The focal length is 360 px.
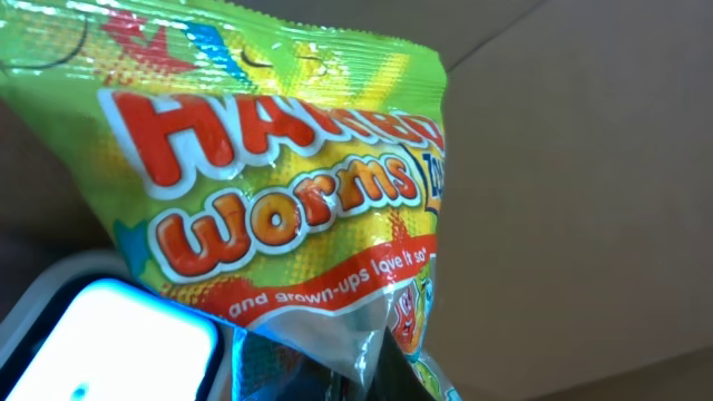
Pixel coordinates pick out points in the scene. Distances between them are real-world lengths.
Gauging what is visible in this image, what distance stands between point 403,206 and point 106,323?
12.9cm

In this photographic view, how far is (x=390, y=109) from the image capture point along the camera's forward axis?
0.094 meters

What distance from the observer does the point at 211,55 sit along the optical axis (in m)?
0.079

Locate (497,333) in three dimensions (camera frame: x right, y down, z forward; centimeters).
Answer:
(17.0, 15.9, 42.5)

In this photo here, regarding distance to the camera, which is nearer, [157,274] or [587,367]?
[157,274]

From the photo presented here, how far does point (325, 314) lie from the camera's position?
0.072 m

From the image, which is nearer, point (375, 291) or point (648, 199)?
point (375, 291)

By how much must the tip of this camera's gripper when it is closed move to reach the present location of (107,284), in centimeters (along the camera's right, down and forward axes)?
(-9.7, -0.1, 4.7)

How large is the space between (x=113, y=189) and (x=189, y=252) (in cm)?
1.8

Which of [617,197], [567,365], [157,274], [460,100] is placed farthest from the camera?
[567,365]

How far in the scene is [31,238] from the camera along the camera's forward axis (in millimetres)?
205

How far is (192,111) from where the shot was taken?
72mm

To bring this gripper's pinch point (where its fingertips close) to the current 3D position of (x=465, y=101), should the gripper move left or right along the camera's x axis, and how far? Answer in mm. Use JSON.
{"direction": "right", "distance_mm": 59}

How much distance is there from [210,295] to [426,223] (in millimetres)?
50

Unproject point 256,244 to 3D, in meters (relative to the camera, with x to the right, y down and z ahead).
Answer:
(-0.019, 0.009, 0.073)

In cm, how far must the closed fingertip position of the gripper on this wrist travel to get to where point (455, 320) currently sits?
32.1

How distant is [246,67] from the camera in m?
0.081

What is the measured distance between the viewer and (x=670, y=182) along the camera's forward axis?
0.261 meters

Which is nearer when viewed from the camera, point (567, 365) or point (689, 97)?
point (689, 97)

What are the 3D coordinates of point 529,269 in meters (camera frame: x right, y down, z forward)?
(0.159, 0.063, 0.324)

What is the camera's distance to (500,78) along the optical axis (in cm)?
18.2

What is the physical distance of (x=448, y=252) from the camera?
11.31 inches

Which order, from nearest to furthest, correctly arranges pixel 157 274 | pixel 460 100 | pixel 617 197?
pixel 157 274 < pixel 460 100 < pixel 617 197

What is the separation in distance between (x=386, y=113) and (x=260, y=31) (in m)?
0.036

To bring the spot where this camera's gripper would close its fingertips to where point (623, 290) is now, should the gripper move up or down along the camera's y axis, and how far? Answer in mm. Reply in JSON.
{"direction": "down", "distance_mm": 64}

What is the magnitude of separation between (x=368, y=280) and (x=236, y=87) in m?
0.050

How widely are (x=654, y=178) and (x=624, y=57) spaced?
0.122 m
